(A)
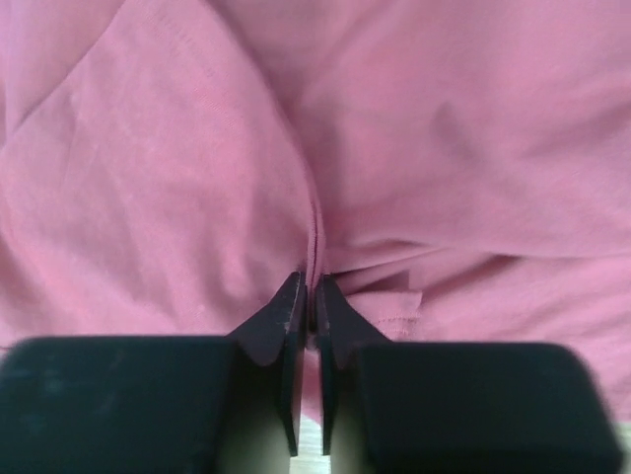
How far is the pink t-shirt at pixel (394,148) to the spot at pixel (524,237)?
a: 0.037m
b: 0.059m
b: 0.059m
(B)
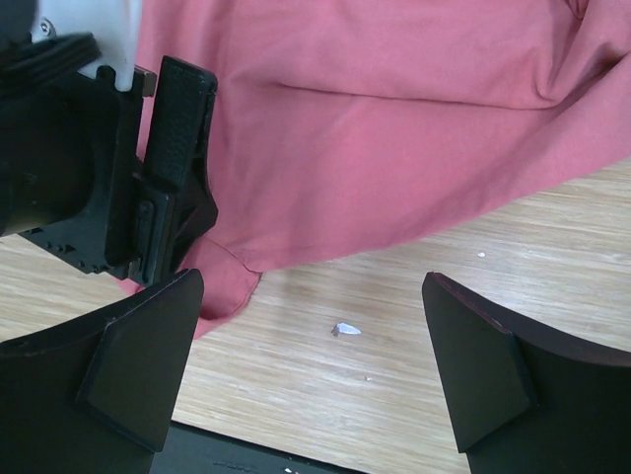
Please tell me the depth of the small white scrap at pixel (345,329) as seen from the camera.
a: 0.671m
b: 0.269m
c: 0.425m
b: 0.269m
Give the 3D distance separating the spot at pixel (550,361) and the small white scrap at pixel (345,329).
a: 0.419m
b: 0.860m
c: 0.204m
c: 0.204m
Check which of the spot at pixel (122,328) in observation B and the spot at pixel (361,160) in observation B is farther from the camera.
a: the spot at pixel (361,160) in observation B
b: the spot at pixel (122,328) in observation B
a: the spot at pixel (361,160) in observation B
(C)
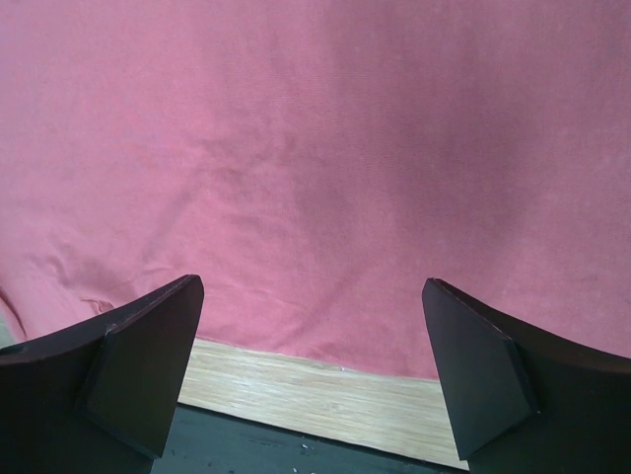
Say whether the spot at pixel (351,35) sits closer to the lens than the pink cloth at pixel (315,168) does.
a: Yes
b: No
a: Yes
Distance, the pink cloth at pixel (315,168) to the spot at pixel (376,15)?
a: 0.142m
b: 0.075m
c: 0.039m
b: 0.075m
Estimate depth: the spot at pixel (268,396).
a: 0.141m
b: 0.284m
b: 0.284m
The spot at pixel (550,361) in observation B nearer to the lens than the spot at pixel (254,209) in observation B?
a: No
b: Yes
b: Yes
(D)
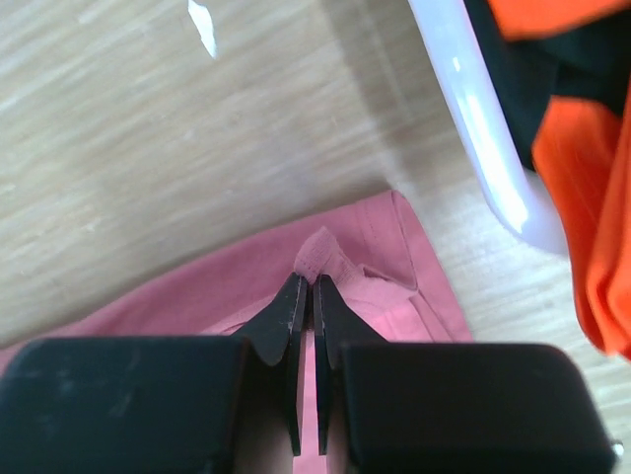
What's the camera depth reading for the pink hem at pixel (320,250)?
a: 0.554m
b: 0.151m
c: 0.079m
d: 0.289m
b: 0.151m
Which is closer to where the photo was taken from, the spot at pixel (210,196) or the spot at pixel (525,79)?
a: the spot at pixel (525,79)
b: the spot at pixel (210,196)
a: the spot at pixel (525,79)
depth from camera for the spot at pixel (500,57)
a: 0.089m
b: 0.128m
b: 0.128m
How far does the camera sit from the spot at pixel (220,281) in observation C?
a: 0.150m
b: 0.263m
b: 0.263m
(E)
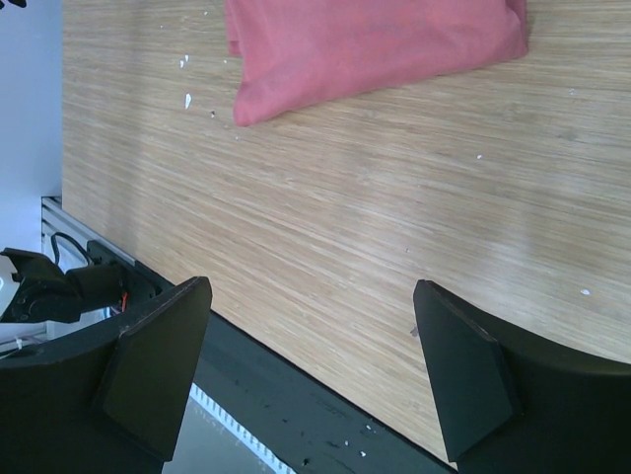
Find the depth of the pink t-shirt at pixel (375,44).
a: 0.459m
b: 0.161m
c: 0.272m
c: 0.272m
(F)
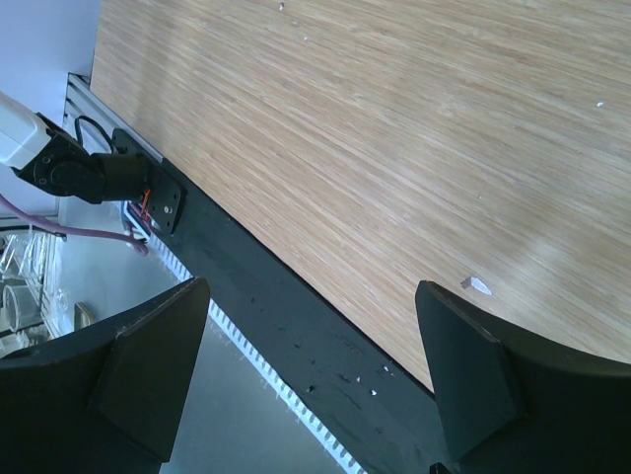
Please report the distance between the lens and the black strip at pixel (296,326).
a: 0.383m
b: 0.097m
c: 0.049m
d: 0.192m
a: 0.383m
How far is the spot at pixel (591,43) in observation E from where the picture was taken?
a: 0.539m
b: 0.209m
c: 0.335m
b: 0.209m
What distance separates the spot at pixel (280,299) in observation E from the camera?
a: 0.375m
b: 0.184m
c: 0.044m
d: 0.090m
a: 0.375m
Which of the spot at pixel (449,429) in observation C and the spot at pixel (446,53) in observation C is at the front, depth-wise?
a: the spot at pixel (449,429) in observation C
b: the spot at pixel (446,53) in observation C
b: the spot at pixel (446,53) in observation C
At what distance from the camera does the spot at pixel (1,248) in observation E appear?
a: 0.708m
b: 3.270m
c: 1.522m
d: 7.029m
a: 0.708m
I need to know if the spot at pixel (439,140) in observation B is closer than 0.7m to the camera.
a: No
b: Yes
b: Yes
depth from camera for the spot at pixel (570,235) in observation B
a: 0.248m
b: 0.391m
a: 0.248m
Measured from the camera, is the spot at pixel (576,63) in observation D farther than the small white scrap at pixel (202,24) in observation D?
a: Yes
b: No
b: No
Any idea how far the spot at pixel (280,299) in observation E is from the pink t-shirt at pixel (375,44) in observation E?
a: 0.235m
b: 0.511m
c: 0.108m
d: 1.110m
a: 0.235m
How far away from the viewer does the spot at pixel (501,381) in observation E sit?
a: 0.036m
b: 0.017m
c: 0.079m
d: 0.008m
c: 0.079m
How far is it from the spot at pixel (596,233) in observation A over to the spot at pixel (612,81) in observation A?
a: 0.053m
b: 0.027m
a: 0.053m
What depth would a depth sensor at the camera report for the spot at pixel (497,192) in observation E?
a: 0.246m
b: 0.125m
a: 0.246m
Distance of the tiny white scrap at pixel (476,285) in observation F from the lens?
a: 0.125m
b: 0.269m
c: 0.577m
b: 0.269m
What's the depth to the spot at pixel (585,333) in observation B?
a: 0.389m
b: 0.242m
b: 0.242m
